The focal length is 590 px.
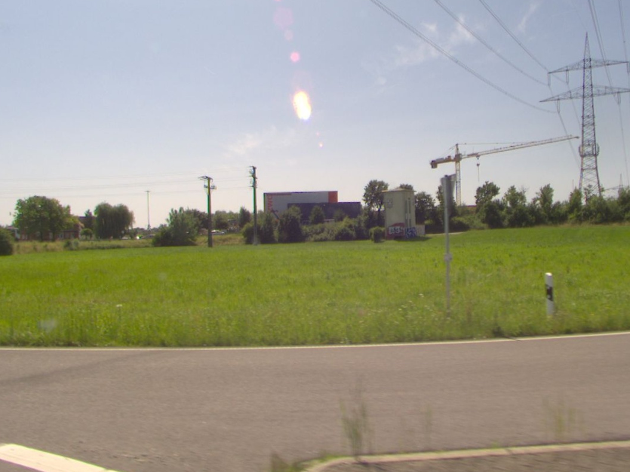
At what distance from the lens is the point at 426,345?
9118mm

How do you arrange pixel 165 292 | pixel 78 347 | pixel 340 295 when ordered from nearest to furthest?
pixel 78 347 → pixel 340 295 → pixel 165 292

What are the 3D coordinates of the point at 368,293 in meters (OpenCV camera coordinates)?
(1.76, 1.81, 19.06)

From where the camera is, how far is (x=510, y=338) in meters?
9.78

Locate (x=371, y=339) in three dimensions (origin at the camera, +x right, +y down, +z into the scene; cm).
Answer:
(95, 164, 965)

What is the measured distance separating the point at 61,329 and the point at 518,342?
7.55 m

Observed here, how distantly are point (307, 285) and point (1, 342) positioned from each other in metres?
13.8

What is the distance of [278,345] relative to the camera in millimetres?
9457

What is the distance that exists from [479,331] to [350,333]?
7.36 ft

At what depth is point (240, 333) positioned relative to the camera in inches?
386

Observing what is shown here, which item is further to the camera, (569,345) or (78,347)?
(78,347)

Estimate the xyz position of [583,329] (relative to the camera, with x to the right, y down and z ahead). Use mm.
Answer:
(4727, 1576, 10087)

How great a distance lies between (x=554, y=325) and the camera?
10.1 metres

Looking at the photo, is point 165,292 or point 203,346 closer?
point 203,346

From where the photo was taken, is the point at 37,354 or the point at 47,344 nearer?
the point at 37,354

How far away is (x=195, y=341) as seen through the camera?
9446 millimetres

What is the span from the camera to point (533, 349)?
852cm

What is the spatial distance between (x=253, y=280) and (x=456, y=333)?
53.5ft

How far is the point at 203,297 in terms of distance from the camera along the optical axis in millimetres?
18842

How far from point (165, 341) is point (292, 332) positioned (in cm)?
204

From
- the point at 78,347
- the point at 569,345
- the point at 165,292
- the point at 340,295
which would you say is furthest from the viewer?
the point at 165,292

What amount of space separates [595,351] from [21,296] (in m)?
18.7

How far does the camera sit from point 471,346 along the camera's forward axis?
29.2 feet
